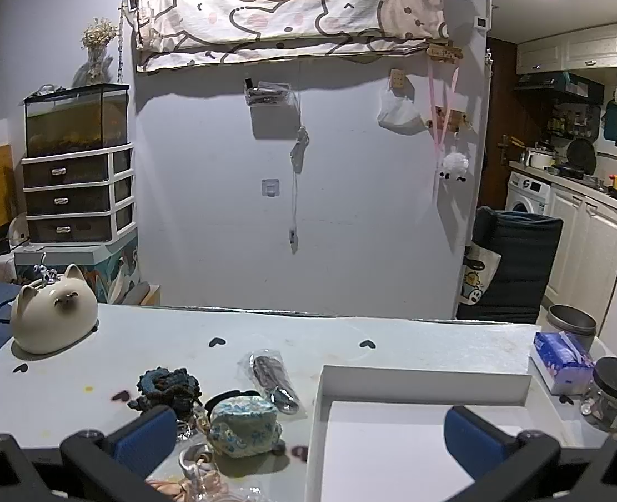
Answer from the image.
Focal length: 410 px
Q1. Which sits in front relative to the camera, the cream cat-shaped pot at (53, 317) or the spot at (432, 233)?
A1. the cream cat-shaped pot at (53, 317)

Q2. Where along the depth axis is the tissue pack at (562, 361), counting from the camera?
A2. 54.9cm

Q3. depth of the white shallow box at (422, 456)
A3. 44.2cm

